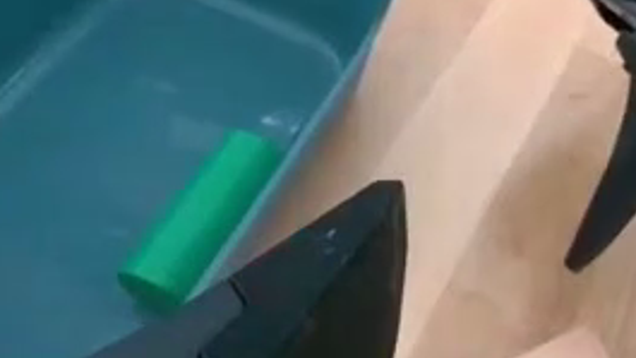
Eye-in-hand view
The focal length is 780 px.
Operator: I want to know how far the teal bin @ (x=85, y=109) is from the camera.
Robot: ~322 millimeters.
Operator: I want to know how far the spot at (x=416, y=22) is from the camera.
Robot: ~348 millimeters.
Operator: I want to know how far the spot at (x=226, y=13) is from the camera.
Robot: ~345 millimeters.
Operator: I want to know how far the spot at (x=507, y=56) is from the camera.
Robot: ~338 millimeters.
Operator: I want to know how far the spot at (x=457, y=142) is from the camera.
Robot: ~315 millimeters.
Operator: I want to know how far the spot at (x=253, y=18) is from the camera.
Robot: ~342 millimeters.
